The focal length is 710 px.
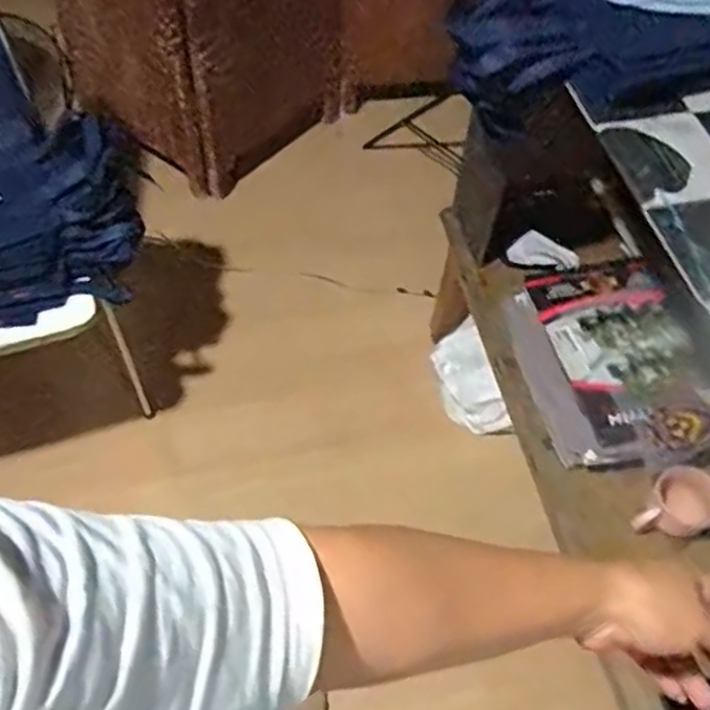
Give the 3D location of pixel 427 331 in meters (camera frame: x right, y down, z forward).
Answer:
(0.172, -0.054, 1.749)

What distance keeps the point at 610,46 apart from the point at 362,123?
1.220 meters

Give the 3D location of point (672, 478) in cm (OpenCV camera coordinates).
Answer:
(48.0, 18.9, 111.1)

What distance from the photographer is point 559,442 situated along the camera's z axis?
1168mm

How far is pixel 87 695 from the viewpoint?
0.206 meters

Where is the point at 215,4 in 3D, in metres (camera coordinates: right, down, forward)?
(-0.315, -0.783, 1.621)

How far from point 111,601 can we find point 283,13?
1.790m

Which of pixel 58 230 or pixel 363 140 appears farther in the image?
pixel 363 140

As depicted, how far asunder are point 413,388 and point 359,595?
1.322 metres

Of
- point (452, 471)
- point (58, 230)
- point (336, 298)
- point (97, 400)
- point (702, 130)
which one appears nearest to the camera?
point (702, 130)

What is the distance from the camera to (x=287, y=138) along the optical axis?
2.187 m

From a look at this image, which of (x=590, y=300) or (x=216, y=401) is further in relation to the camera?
(x=216, y=401)

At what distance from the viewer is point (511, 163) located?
135.3 centimetres

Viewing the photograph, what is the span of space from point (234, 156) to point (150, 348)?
0.692 m

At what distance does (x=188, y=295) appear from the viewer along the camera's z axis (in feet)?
5.605

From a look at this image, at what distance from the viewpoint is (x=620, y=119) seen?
37.23 inches

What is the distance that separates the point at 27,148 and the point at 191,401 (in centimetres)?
62.0

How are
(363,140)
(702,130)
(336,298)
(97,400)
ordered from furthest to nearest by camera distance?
(363,140) → (336,298) → (97,400) → (702,130)

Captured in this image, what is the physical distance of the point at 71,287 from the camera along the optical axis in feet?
3.994

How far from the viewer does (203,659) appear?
25.5 cm

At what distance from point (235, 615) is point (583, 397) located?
979mm

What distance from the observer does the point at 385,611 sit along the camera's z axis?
1.079 ft

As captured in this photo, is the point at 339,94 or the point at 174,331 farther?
the point at 339,94
